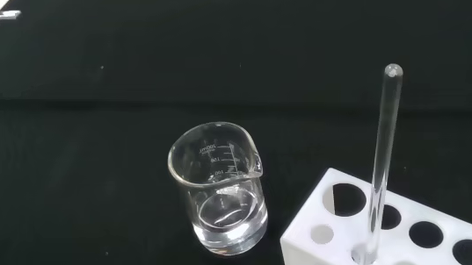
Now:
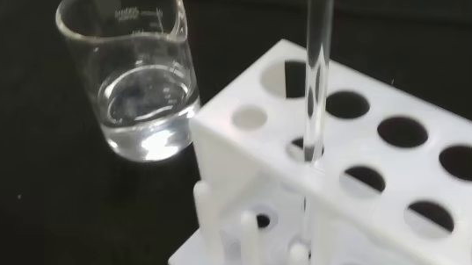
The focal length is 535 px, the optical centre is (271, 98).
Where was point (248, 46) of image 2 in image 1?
[287, 147]
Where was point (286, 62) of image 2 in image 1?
[334, 185]
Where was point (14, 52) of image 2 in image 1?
[105, 172]
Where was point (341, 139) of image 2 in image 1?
[386, 245]
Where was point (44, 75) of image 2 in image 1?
[134, 191]
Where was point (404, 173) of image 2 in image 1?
out of view
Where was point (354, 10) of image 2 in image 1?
[364, 105]
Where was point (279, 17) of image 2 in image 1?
[307, 118]
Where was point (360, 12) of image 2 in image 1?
[369, 107]
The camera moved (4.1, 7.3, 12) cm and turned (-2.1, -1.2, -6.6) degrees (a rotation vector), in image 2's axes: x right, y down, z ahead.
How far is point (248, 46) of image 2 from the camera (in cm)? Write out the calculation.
Same point in image 1: (287, 147)
Lens distortion: small
With the camera's turn undone = (287, 147) rotated by (2.1, 1.2, 6.6) degrees = (294, 130)
Parallax in y = 130 - 46 = 84 px
Pixels from centre = 130 - 98 = 32 px
Depth = (focal length · move down - pixels from centre · move ahead) / parallax = (535 · 7.3 - 32 · 12) / 84 = (3905.5 - 384) / 84 = 3521.5 / 84 = 41.9 cm
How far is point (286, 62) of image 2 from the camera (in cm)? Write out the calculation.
Same point in image 1: (334, 185)
Lens distortion: small
With the camera's turn undone = (334, 185) rotated by (2.1, 1.2, 6.6) degrees = (336, 172)
Parallax in y = 172 - 62 = 110 px
Pixels from centre = 172 - 98 = 74 px
Depth = (focal length · move down - pixels from centre · move ahead) / parallax = (535 · 7.3 - 74 · 12) / 110 = (3905.5 - 888) / 110 = 3017.5 / 110 = 27.4 cm
